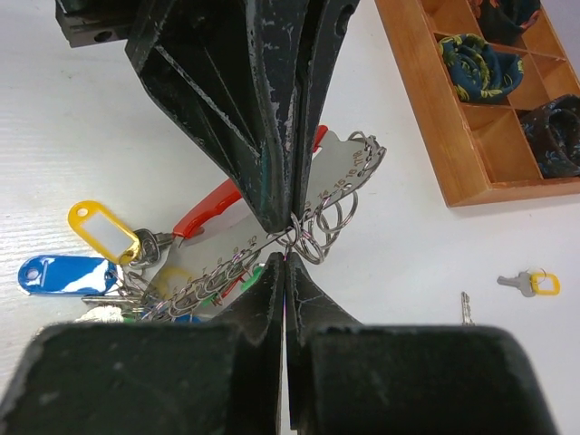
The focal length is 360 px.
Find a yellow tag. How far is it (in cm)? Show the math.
Pixel: (91, 221)
Edges: (74, 206), (134, 258)
Size in pixels = sqrt((134 - 74)^2 + (258 - 206)^2) = 79 px
Physical size: about 4.8 cm
Distance from the camera = focal length * physical size / size in pixels = 360 * 4.8 / 79 = 21.9 cm
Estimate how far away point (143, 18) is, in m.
0.104
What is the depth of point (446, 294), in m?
0.314
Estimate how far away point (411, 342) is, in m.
0.033
